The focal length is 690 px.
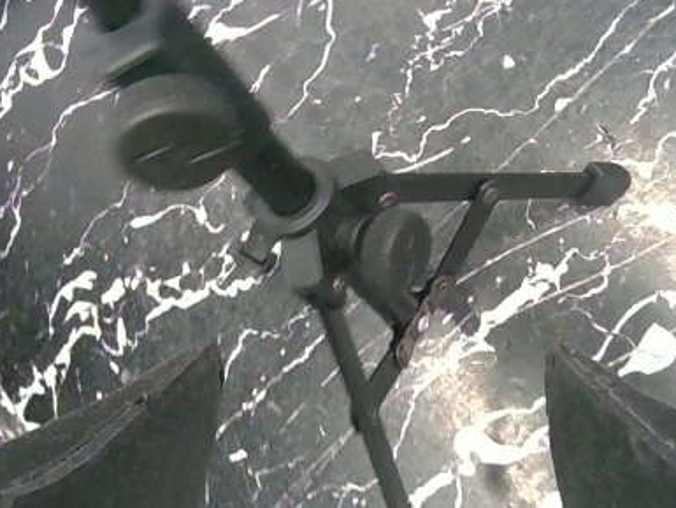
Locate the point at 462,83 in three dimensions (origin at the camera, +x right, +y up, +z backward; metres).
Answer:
(0.050, 0.068, -0.272)

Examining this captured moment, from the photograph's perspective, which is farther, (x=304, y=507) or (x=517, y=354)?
(x=304, y=507)

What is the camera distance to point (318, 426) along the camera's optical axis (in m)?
0.293

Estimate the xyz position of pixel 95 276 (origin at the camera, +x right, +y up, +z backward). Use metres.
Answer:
(-0.117, -0.011, -0.343)

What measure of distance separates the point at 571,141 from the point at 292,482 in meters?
0.182

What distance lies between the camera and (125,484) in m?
0.098

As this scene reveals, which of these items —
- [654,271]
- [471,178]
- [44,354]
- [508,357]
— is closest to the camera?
[471,178]

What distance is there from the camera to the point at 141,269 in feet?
1.090

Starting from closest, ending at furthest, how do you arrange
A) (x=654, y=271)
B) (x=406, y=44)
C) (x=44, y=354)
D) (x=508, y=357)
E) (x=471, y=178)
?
(x=471, y=178), (x=654, y=271), (x=508, y=357), (x=406, y=44), (x=44, y=354)

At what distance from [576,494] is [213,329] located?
220mm

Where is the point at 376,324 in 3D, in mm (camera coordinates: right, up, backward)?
(16, -29, -285)

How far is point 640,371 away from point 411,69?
0.148 meters

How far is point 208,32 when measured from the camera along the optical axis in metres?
0.321

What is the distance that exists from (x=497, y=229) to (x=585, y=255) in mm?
35

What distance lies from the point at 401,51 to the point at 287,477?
0.186 m

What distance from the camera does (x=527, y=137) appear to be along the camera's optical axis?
0.857 ft

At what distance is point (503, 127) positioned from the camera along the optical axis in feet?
0.871

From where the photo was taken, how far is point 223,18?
0.318 m

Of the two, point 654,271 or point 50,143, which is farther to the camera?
point 50,143

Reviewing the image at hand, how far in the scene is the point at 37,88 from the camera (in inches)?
14.24

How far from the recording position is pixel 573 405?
4.81 inches

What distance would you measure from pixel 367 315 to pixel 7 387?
20.3cm

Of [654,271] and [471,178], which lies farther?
[654,271]
